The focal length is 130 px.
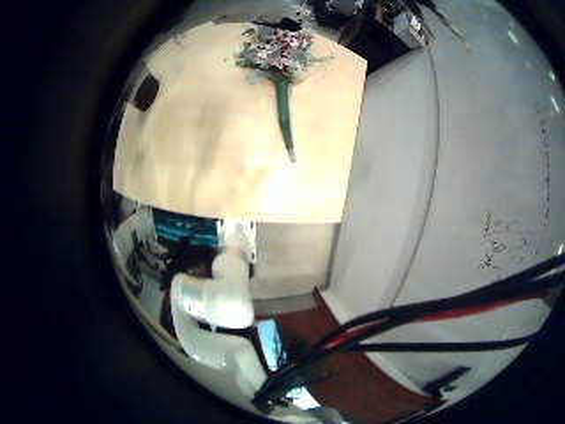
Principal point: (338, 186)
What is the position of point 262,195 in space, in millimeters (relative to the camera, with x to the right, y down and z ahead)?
(-231, 25, 365)

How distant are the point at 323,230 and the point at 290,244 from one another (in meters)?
0.356

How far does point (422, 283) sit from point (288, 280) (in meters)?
1.249

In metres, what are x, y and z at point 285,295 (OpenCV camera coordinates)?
(-0.611, 1.241, 1.163)

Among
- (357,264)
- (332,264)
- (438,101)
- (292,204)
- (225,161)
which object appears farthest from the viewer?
(332,264)

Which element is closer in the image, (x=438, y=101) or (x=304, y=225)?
(x=438, y=101)

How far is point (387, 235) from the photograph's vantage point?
2.772 ft

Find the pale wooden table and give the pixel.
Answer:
(212, 151)

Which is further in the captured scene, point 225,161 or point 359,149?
point 359,149

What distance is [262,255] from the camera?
1.003 m

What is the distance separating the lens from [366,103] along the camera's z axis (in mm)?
1195

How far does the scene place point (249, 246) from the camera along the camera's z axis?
1.190ft

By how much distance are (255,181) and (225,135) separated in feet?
0.536

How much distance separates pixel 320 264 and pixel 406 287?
0.965 m

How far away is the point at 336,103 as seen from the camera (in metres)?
0.439

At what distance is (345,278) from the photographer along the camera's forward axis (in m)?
1.147

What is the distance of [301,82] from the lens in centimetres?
36.0

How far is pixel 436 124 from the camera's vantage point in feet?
2.021
